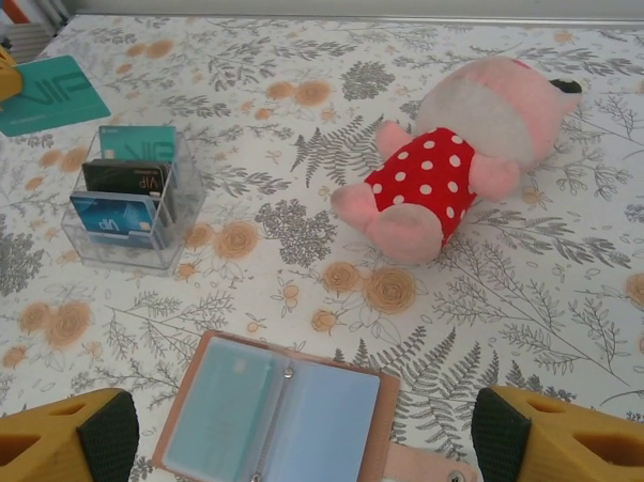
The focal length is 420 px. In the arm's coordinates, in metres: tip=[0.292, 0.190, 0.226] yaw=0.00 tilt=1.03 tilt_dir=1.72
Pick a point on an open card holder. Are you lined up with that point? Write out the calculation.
Open card holder: at (227, 411)
Where the gripper would land if it went straight down: (383, 475)
Offset right in the image ≈ -0.106 m
Offset up in the image ≈ 0.043 m
Image right, in the arm's axes = (cos(yaw), sin(yaw)) = (cos(0.00), sin(0.00)) = (1.000, 0.000)
Image up, in the arm's axes = (-sin(yaw), cos(yaw)) = (0.000, 1.000)
Move = offset right · image right + offset up · image up = -0.106 · (1.000, 0.000) + 0.043 · (0.000, 1.000) = (-0.106, 0.043) m
New position = tip + move = (0.292, 0.190) + (-0.106, 0.043) = (0.186, 0.233) m
Distance to move = √((-0.106)² + 0.043²) = 0.114 m
Lined up (within 0.02 m)? 0.114 ≥ 0.02, so no
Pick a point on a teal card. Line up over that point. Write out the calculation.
Teal card: at (49, 97)
Where the gripper would land if it went straight down: (383, 475)
Offset right in the image ≈ -0.201 m
Offset up in the image ≈ 0.235 m
Image right, in the arm's axes = (cos(yaw), sin(yaw)) = (cos(0.00), sin(0.00)) = (1.000, 0.000)
Image up, in the arm's axes = (-sin(yaw), cos(yaw)) = (0.000, 1.000)
Move = offset right · image right + offset up · image up = -0.201 · (1.000, 0.000) + 0.235 · (0.000, 1.000) = (-0.201, 0.235) m
New position = tip + move = (0.292, 0.190) + (-0.201, 0.235) = (0.091, 0.425) m
Distance to move = √((-0.201)² + 0.235²) = 0.309 m
Lined up already (within 0.02 m)? 0.309 ≥ 0.02, so no
